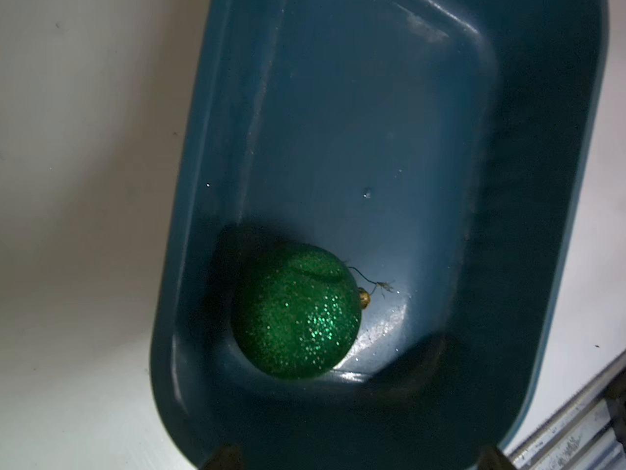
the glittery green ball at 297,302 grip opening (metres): 0.06
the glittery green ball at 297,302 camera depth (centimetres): 13
